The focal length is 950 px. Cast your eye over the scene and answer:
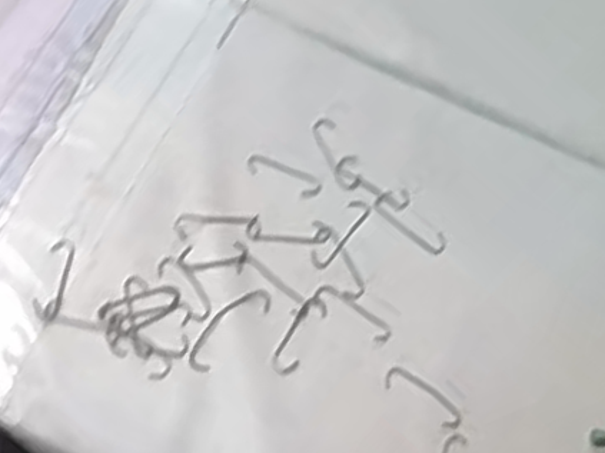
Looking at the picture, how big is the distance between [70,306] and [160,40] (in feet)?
0.51

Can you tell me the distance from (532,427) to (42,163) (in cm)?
27.8

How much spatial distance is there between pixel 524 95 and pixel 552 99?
16mm

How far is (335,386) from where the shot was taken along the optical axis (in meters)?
0.46

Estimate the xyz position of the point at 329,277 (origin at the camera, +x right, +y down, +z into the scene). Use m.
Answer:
(0.013, 0.026, 0.479)

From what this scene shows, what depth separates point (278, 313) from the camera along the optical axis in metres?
0.47

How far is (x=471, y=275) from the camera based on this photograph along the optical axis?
486 mm

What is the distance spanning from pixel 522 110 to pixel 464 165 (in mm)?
48

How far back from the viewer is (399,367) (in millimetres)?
465

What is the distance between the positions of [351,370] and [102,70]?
8.12 inches

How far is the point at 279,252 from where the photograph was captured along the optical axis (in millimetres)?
481

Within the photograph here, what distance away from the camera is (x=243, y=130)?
502 millimetres

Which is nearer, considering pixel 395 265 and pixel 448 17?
pixel 395 265

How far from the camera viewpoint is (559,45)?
546mm

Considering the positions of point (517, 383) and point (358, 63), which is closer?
point (517, 383)

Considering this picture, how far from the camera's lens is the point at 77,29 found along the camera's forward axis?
20.13 inches

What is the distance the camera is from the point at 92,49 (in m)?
0.51

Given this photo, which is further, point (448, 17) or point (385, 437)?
point (448, 17)

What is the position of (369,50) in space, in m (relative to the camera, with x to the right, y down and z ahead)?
(0.036, -0.096, 0.528)

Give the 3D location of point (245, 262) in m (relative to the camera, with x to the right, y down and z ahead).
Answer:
(-0.029, 0.018, 0.477)

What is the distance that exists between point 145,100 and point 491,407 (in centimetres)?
23.6
